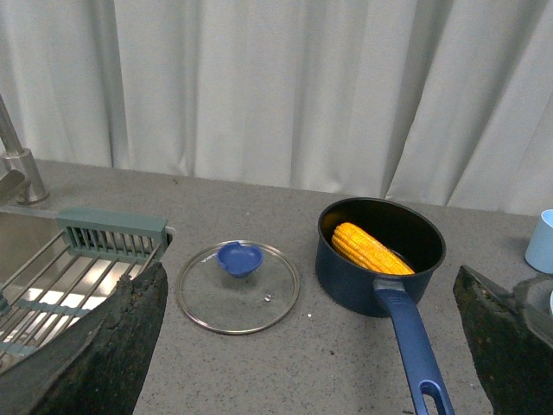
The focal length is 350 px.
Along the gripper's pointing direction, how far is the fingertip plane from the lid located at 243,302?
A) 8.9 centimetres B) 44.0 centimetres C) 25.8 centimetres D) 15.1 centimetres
C)
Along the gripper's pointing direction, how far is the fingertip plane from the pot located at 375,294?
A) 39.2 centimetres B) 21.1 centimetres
B)
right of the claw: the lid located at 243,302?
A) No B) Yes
A)
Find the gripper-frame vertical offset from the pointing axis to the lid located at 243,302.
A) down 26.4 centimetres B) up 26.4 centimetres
A)
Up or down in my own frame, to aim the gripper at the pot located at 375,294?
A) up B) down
B)
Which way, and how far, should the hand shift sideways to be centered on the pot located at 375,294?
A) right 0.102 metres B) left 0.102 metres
A)
